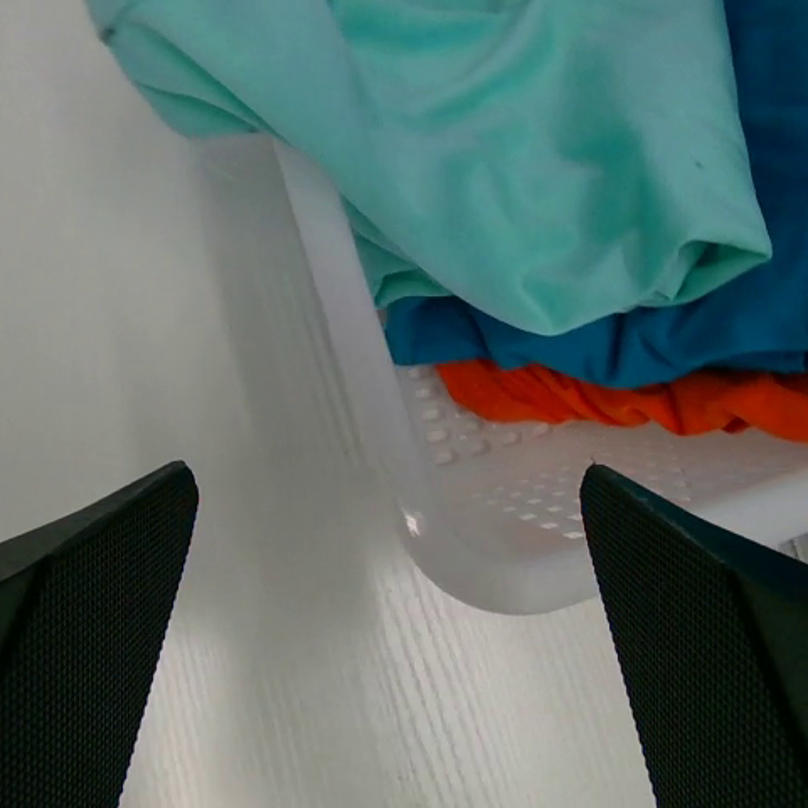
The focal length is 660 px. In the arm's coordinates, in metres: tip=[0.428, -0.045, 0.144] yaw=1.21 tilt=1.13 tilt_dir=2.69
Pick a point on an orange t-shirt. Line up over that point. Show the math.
Orange t-shirt: at (807, 408)
Spot straight below the gripper: (332, 520)
Offset right in the image ≈ 0.144 m
Offset up in the image ≈ 0.032 m
Image right, in the arm's axes = (cos(yaw), sin(yaw)) = (cos(1.21), sin(1.21)) = (0.353, 0.936)
Image up, in the arm's axes = (-sin(yaw), cos(yaw)) = (-0.936, 0.353)
Move = offset right × image right + offset up × image up = 0.144 × (0.353, 0.936) + 0.032 × (-0.936, 0.353) = (0.021, 0.146) m
Goal = tip + move = (0.428, -0.045) + (0.021, 0.146) = (0.449, 0.101) m
Distance to move = √(0.021² + 0.146²) = 0.148 m
Already lined up (within 0.02 m)? 0.148 ≥ 0.02, so no
